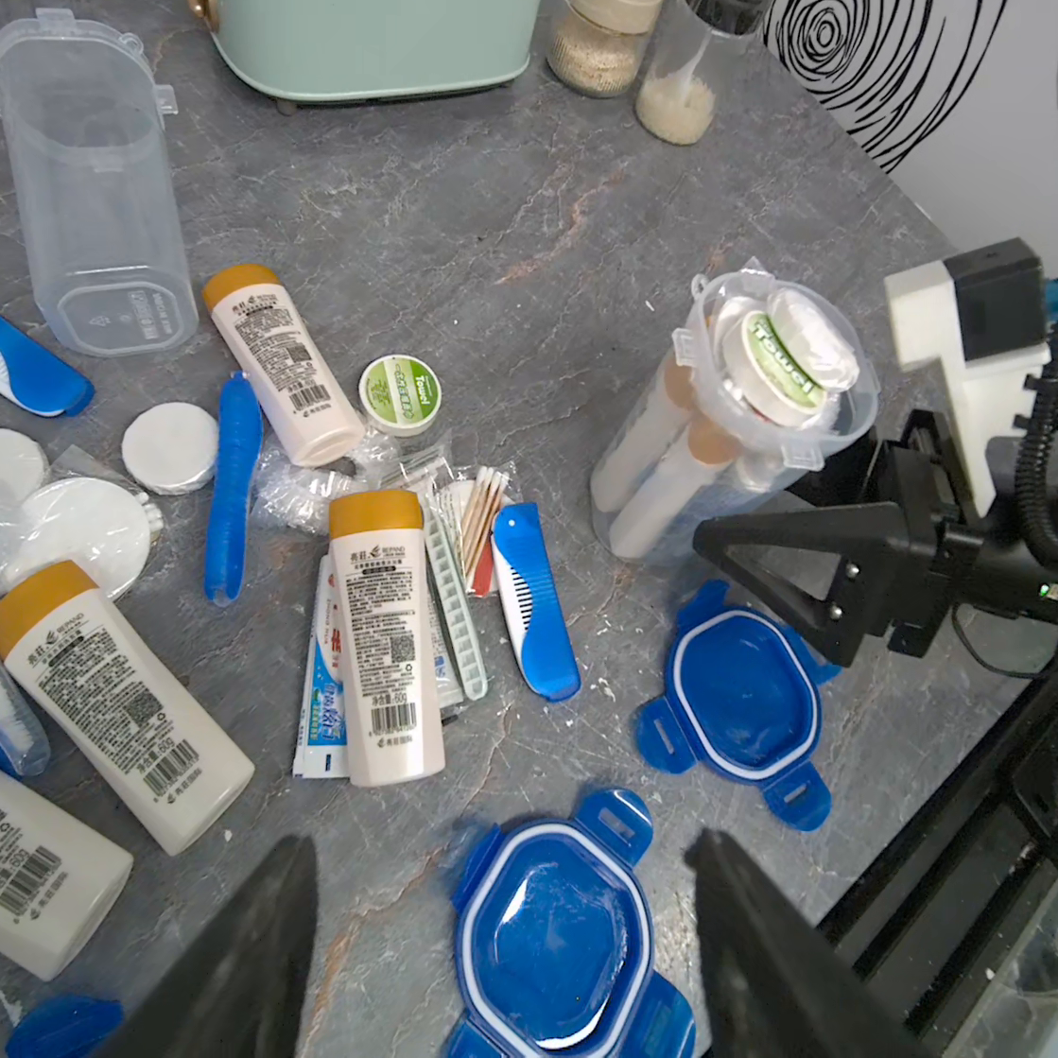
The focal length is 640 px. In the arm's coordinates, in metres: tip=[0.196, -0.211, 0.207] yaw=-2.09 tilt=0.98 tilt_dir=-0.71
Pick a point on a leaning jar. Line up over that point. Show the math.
Leaning jar: at (629, 473)
Going straight down, the gripper lands at: (374, 854)
Gap right in the picture ≈ 0.107 m
Gap up in the picture ≈ 0.156 m
Picture right, in the arm's axes = (cos(yaw), sin(yaw)) = (cos(-2.09), sin(-2.09)) = (-0.496, -0.868)
Picture up, in the arm's axes = (-sin(yaw), cos(yaw)) = (0.868, -0.496)
Move = gap right · picture right + gap up · picture up = 0.107 · (-0.496, -0.868) + 0.156 · (0.868, -0.496) = (0.082, -0.170) m
Target = tip + move = (0.196, -0.211) + (0.082, -0.170) = (0.278, -0.381) m
Distance to move = √(0.082² + (-0.170)²) = 0.189 m
Lined up to begin with (within 0.02 m)? 0.189 ≥ 0.02, so no
